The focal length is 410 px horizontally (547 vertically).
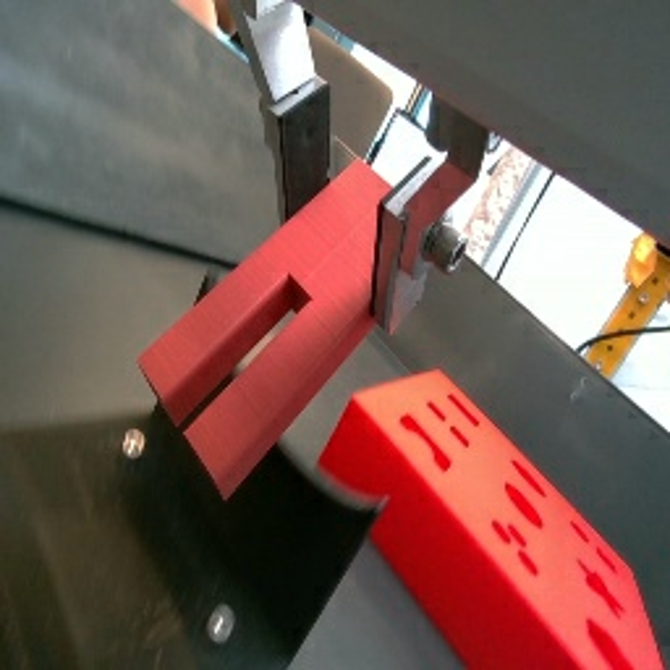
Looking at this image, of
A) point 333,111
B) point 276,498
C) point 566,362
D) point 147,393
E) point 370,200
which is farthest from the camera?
point 333,111

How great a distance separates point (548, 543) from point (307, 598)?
22.2cm

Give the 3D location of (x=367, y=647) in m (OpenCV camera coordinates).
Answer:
(0.021, 0.120, 0.207)

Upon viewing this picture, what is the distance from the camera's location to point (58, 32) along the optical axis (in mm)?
319

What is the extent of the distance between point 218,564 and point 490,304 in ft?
1.56

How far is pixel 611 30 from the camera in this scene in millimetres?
50

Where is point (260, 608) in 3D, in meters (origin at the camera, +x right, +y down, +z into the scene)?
(-0.029, 0.089, 0.176)

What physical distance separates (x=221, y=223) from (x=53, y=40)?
0.18m

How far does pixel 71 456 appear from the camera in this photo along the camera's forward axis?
17.4cm

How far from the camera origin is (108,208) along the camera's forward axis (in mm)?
335

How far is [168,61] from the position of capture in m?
0.41

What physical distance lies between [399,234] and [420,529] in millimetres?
189

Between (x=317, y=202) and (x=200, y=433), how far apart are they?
7.1 centimetres

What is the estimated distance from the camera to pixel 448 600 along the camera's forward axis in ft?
0.80

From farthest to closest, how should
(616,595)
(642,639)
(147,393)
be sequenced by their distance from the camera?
(616,595), (642,639), (147,393)

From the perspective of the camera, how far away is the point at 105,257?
312 mm

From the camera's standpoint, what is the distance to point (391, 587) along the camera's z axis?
0.821 feet

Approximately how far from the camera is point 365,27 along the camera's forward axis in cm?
7.5

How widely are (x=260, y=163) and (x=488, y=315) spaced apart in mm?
337

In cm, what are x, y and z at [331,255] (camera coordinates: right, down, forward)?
(0.1, -2.0, 13.4)

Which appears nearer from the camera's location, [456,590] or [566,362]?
[456,590]

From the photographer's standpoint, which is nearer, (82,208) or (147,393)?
(147,393)

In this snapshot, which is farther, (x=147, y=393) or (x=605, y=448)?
(x=605, y=448)
